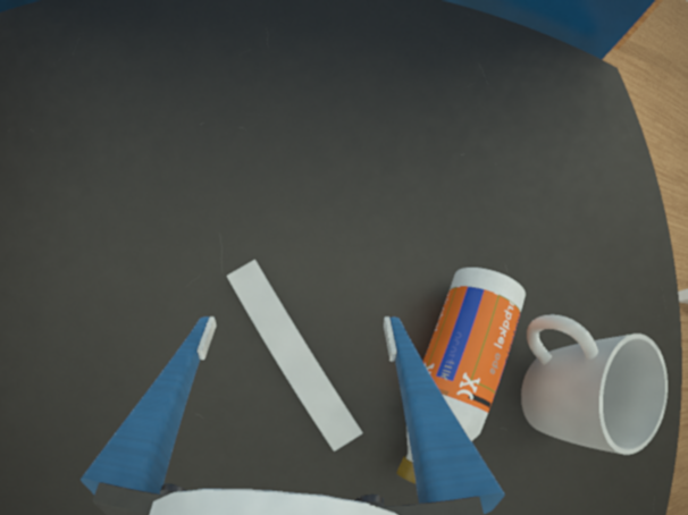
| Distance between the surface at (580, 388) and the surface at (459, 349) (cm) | 9.3 cm |
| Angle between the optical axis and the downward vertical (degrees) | 18 degrees |
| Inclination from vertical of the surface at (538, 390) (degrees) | 4 degrees |
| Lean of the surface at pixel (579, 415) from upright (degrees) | 1 degree |
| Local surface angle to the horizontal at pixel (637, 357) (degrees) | 90 degrees |
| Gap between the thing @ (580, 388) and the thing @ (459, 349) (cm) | 1.1 cm |
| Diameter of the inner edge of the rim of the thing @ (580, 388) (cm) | 7.8 cm |
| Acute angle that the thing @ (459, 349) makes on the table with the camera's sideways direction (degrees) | 67 degrees |
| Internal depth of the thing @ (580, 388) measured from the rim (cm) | 9.7 cm |
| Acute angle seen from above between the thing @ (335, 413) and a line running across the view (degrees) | 57 degrees |
